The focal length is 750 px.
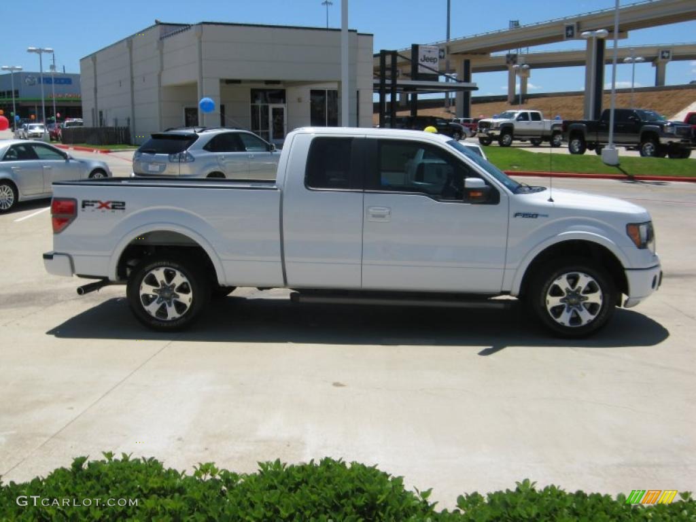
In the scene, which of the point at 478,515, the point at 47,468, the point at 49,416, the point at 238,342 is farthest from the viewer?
the point at 238,342

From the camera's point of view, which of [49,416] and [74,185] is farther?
[74,185]

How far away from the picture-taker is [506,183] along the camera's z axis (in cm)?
725

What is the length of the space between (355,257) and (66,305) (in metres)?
3.73

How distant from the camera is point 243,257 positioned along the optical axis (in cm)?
718

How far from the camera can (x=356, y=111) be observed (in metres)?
42.0

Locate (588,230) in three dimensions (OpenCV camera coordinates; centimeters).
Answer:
(223, -28, 697)

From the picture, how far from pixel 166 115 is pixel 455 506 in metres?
44.2

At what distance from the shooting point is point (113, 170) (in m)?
28.2

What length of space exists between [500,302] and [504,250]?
51 centimetres

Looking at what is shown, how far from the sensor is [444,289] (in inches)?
280

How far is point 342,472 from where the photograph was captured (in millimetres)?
3463

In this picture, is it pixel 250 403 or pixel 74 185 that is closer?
pixel 250 403

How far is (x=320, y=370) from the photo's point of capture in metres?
6.29

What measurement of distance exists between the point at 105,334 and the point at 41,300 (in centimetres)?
187

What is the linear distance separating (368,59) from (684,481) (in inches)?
1599

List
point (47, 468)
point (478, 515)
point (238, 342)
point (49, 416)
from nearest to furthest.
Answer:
point (478, 515), point (47, 468), point (49, 416), point (238, 342)

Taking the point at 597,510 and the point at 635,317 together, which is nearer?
the point at 597,510

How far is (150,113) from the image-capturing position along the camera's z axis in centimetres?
4716

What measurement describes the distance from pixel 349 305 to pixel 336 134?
7.37 ft

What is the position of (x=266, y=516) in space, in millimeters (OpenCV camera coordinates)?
(-343, 1072, 3154)

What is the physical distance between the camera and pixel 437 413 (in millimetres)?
5348

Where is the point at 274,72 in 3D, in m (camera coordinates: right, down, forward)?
(-3.85, -9.94, 39.66)
